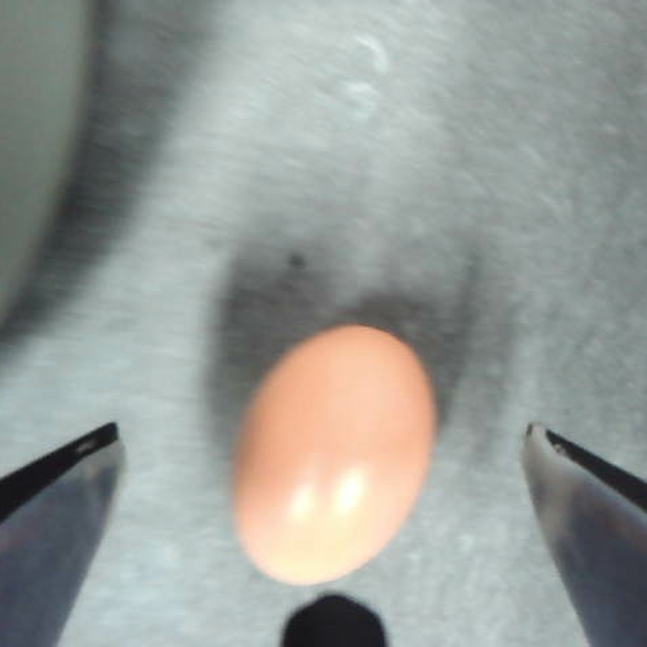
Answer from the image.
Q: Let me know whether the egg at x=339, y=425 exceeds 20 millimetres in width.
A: Yes
